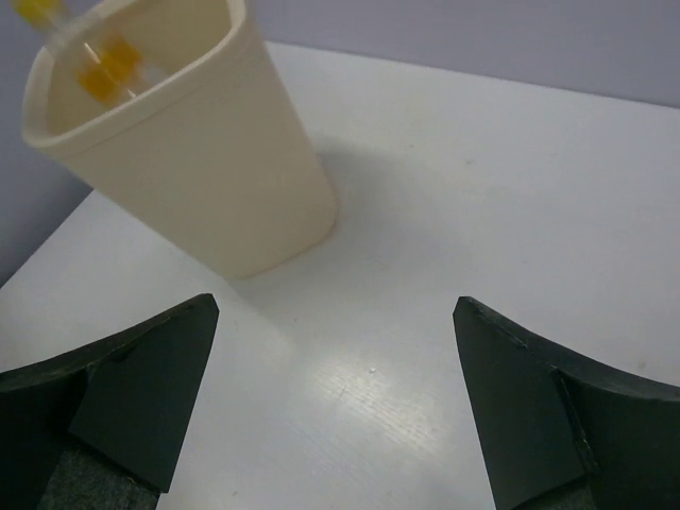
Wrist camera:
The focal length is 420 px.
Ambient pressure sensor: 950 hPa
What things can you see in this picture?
A cream bin, a clear-and-yellow object, a white surface and two dark gripper fingers.
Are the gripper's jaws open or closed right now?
The gripper is open, with a wide gap between its two jaws.
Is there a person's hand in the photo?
No, there isn't.
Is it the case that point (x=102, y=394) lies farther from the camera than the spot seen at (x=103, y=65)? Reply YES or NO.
NO
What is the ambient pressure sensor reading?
950 hPa
